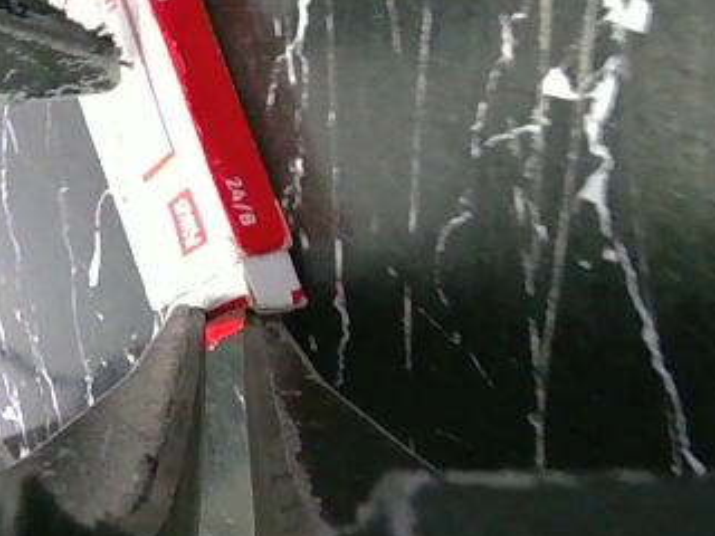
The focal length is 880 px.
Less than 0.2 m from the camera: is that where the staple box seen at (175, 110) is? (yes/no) yes
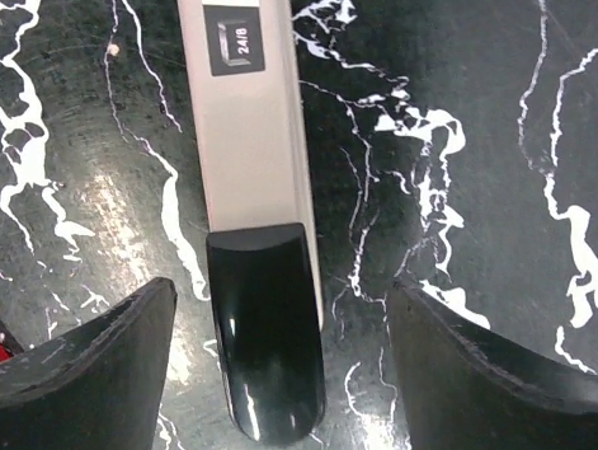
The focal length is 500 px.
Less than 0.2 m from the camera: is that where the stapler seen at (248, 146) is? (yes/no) yes
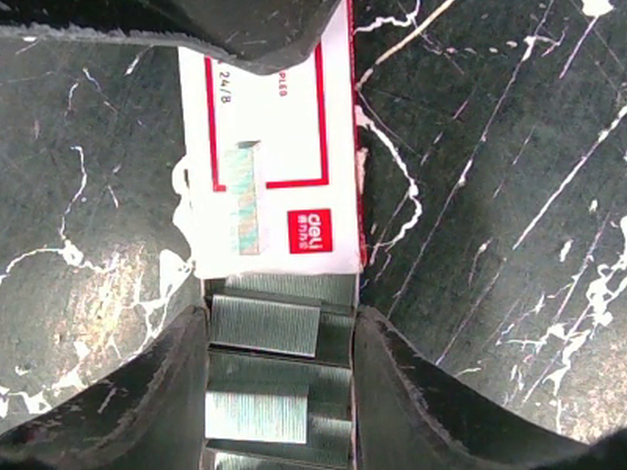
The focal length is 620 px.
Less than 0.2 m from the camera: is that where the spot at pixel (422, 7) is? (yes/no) yes
